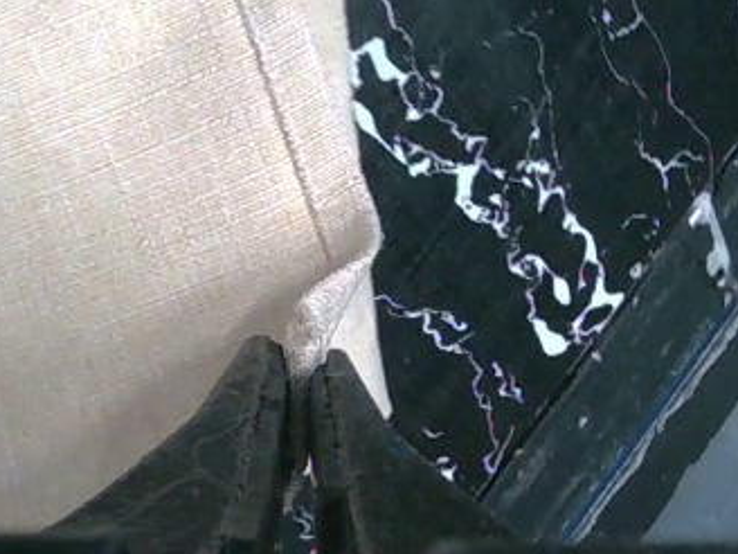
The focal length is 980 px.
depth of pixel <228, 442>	10.0 cm
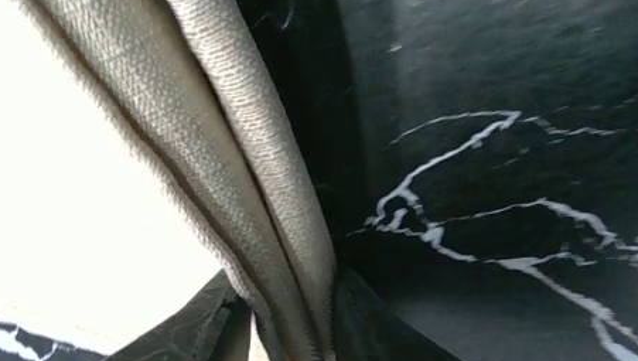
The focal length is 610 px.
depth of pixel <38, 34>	12.9 cm
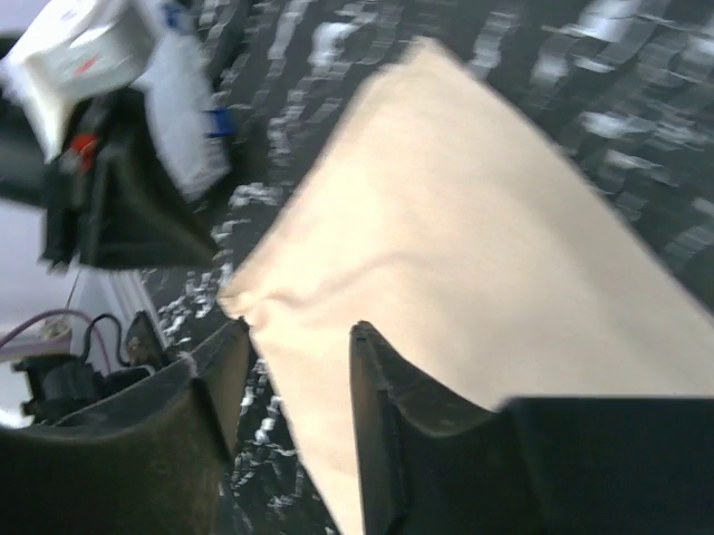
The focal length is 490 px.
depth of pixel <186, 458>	7.7 cm
